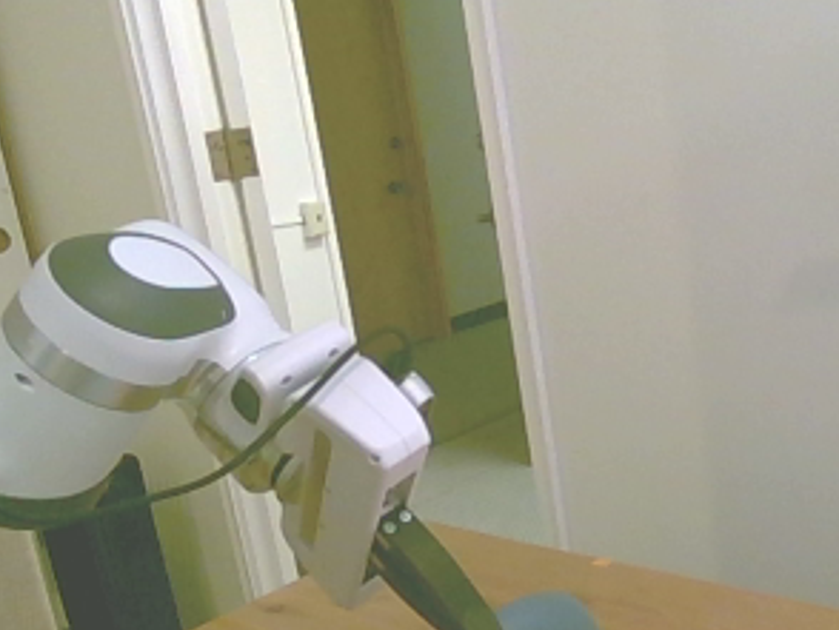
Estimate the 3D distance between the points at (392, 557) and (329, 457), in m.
0.072
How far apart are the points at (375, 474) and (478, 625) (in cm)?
11.1
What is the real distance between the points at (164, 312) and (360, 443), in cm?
12.8
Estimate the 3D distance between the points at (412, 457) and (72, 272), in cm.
19.9
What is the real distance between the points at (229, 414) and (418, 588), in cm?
14.7
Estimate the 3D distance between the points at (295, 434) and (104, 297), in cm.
12.3
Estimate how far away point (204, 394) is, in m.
0.660
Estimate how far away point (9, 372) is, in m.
0.588
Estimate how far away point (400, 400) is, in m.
0.602
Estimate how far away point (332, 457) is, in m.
0.621
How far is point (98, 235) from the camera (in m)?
0.601
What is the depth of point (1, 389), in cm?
59.1
